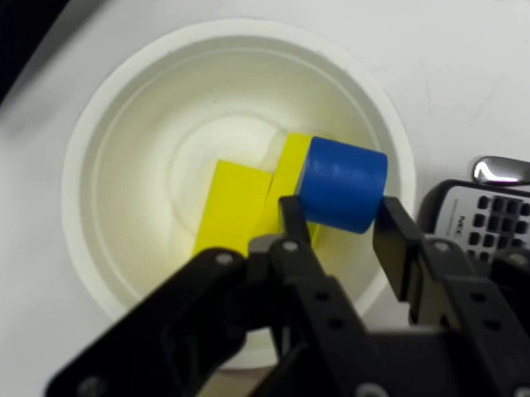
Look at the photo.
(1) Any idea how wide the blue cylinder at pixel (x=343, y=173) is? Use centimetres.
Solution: Around 3.0 cm.
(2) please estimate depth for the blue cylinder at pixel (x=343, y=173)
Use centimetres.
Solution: Around 16.7 cm.
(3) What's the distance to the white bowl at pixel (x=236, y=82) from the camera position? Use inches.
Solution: Around 9.1 in.
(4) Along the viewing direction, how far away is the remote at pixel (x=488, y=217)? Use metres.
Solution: Around 0.248 m.
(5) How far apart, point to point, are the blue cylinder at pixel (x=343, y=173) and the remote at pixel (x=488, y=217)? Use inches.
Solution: Around 5.0 in.
